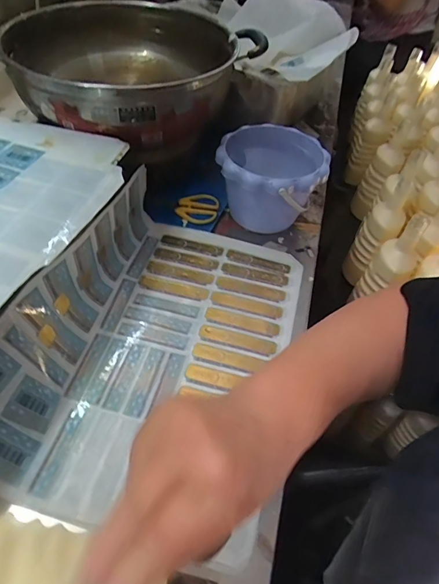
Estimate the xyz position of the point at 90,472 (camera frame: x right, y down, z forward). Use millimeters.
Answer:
(-123, 172, 390)

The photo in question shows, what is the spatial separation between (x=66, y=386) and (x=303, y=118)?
0.685 metres

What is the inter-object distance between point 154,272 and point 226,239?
0.119 meters

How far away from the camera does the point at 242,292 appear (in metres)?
0.545

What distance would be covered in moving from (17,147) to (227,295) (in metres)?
0.318

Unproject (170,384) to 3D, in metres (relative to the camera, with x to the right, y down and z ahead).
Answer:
(-0.054, 0.102, 0.449)

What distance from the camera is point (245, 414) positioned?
252 mm

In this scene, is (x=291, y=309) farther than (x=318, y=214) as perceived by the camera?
No

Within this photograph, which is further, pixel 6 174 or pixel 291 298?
pixel 291 298

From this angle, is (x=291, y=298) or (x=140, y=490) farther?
(x=291, y=298)

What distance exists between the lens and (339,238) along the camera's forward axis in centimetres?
120.4

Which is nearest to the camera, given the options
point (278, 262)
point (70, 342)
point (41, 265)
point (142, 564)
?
point (142, 564)

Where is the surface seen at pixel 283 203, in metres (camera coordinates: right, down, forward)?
(0.086, -0.119, 0.550)

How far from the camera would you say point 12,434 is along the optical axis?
383mm

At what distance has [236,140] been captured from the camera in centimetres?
67.4

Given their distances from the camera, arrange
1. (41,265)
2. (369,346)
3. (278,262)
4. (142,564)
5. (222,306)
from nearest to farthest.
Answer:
1. (142,564)
2. (369,346)
3. (41,265)
4. (222,306)
5. (278,262)

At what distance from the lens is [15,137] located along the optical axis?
51.5cm

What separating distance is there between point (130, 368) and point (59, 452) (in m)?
0.108

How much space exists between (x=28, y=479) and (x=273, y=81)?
0.643 metres

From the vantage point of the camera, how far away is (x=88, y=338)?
47.7cm

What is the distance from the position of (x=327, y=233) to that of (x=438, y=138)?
403mm

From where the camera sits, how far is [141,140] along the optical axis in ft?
1.766

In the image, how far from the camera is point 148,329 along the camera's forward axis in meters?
0.495
